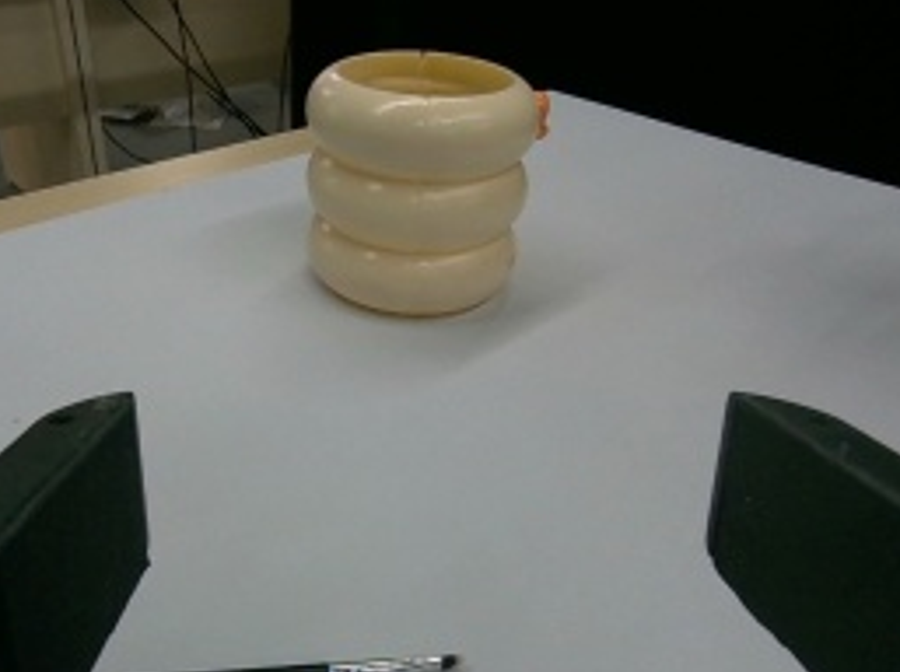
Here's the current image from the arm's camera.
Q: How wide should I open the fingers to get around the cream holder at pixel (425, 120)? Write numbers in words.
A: Ten centimetres
